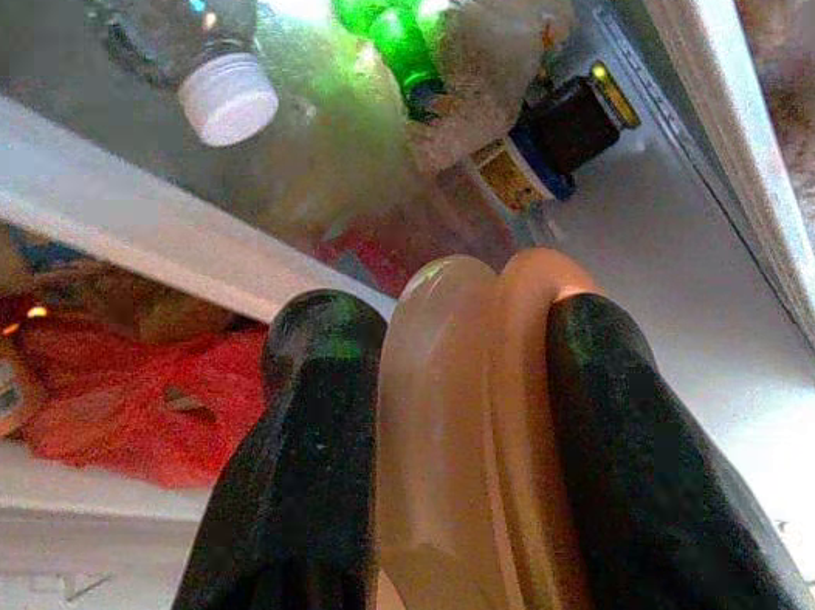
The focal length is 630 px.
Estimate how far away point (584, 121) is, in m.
0.52
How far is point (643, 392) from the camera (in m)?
0.07
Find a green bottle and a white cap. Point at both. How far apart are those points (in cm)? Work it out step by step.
Green bottle: at (392, 13), depth ~ 42.2 cm
White cap: at (228, 96), depth ~ 19.8 cm
Offset across the image ~ 13.5 cm
Depth offset = 42.2 - 19.8 = 22.4 cm
Straight-line distance = sqrt(offset across the image**2 + depth offset**2) = sqrt(13.5**2 + 22.4**2) = 26.2 cm
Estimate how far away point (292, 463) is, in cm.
6.1
